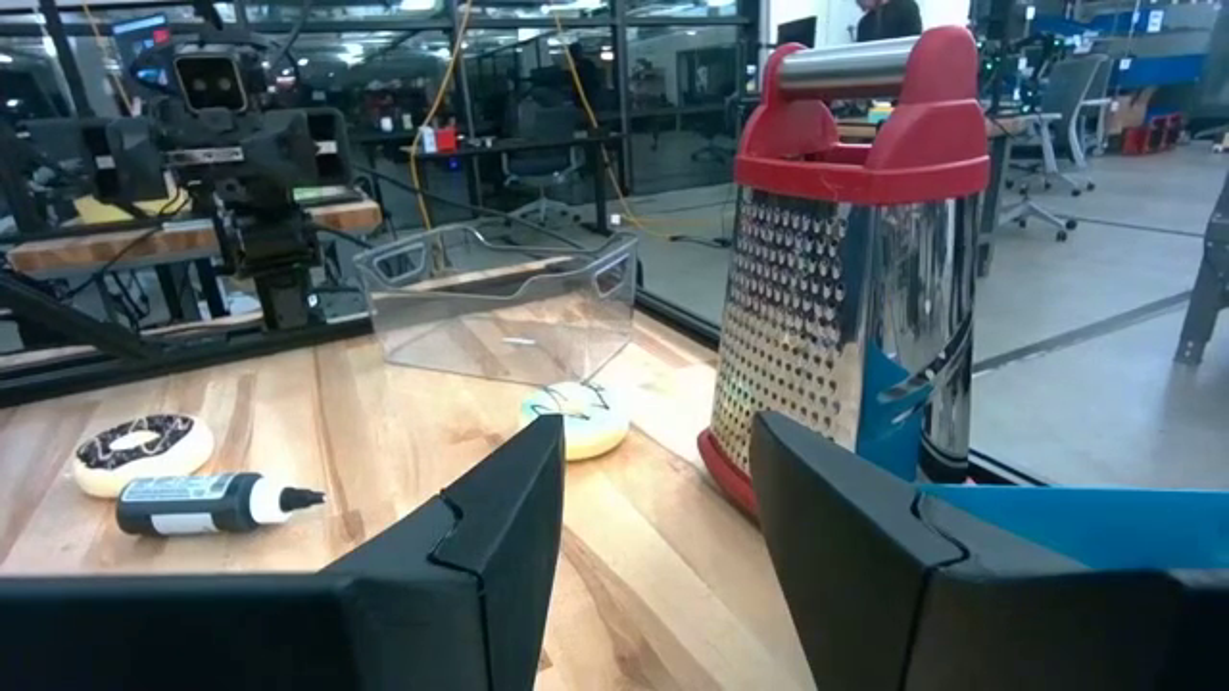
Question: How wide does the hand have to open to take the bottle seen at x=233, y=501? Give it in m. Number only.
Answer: 0.034

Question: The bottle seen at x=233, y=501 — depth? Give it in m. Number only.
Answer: 0.367

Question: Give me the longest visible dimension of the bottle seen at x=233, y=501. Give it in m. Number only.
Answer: 0.122

